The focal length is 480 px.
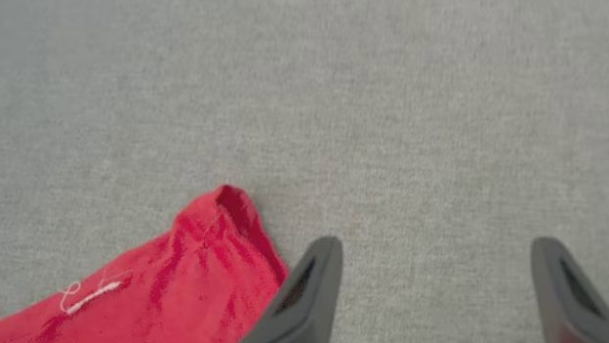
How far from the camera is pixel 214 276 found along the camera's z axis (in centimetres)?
21.5

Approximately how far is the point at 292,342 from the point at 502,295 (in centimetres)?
12.7

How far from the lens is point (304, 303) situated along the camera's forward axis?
86 millimetres

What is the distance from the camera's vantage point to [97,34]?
1.088ft

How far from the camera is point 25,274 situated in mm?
248

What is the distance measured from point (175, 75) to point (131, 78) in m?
0.03

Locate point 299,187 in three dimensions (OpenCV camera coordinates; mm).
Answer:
(-2, 7, 228)

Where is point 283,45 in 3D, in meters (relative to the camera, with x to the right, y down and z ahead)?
(-0.010, -0.069, 0.282)

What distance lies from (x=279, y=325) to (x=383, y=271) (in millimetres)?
120

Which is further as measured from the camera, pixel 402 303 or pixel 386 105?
pixel 386 105

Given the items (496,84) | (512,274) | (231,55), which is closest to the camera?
(512,274)

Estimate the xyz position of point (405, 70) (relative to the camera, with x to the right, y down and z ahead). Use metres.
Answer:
(0.052, -0.053, 0.249)

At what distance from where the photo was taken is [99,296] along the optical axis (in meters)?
0.23

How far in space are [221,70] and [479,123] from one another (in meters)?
0.14

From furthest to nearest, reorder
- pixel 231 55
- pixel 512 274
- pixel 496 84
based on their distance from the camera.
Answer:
pixel 231 55, pixel 496 84, pixel 512 274

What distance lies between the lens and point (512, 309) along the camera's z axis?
17.2 cm

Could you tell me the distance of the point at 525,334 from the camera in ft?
0.55

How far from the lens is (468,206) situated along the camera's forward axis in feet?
0.65

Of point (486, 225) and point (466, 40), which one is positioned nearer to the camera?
point (486, 225)

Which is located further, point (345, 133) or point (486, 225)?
point (345, 133)

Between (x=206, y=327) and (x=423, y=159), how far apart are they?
4.62 inches

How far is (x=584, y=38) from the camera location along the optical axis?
23.1cm
